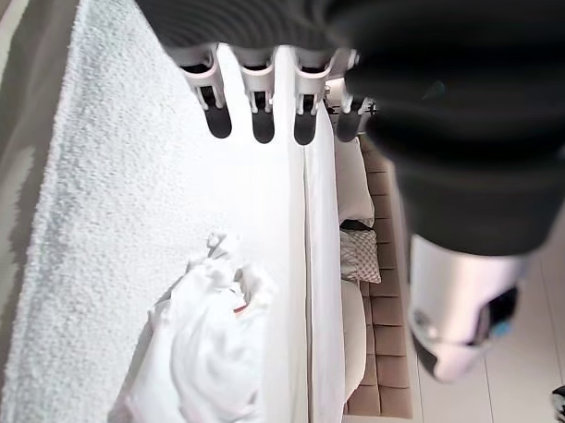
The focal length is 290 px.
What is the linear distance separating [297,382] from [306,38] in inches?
40.74

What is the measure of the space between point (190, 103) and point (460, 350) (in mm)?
503

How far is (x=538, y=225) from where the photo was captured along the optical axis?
0.229 ft

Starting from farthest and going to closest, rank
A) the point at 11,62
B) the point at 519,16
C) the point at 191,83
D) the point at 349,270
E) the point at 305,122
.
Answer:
the point at 349,270, the point at 11,62, the point at 305,122, the point at 191,83, the point at 519,16

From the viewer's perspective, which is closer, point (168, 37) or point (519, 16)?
point (519, 16)

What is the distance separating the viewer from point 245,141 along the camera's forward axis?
66.9 centimetres

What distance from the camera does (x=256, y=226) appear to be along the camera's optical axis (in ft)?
2.273

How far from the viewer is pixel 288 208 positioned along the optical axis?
3.075 feet

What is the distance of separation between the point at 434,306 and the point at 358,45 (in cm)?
9.4

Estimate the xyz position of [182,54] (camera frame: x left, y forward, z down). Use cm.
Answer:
(3.0, 9.2, -4.8)

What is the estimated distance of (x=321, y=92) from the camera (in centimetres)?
15.2

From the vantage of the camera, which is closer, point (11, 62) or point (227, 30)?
point (227, 30)

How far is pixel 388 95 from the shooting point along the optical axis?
64mm

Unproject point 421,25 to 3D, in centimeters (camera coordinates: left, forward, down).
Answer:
(-2.5, 5.3, -3.4)

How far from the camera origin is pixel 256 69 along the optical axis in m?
0.164

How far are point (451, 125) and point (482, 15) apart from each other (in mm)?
20

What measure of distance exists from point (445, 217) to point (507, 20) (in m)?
0.046

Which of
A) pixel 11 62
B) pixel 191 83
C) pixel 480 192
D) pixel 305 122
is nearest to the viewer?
pixel 480 192

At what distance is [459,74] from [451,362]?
0.121m

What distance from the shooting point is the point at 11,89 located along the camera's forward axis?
42.2 cm

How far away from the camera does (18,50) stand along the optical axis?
43.7 cm

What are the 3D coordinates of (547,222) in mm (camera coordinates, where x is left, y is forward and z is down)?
(-68, 70, 3)

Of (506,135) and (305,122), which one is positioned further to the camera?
(305,122)
